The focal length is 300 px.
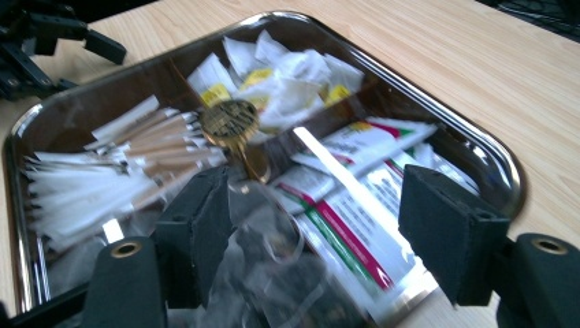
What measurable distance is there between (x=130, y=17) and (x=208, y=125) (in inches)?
14.31

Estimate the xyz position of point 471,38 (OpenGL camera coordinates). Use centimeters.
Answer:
(21.0, 14.5, -34.2)

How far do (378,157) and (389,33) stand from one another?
0.24 meters

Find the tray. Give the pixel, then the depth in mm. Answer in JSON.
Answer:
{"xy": [480, 137], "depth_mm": 175}

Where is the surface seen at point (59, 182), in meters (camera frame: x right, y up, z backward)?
(-0.145, -0.012, -0.186)

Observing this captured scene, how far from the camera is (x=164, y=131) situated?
226mm

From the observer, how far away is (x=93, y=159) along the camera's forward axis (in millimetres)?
213

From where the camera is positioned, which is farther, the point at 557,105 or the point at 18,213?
the point at 557,105

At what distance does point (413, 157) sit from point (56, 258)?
20.9cm

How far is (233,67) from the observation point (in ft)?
0.89

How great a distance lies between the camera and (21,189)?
179 mm

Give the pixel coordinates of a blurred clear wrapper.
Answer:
(266,274)

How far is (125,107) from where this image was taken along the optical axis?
0.25m

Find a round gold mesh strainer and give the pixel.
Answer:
(227, 119)

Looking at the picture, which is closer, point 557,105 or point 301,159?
point 301,159

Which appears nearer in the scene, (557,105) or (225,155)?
(225,155)

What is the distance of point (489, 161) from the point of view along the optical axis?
6.82 inches

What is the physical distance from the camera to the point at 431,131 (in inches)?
7.57

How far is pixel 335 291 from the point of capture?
0.454 ft

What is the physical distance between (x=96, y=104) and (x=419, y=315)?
277mm
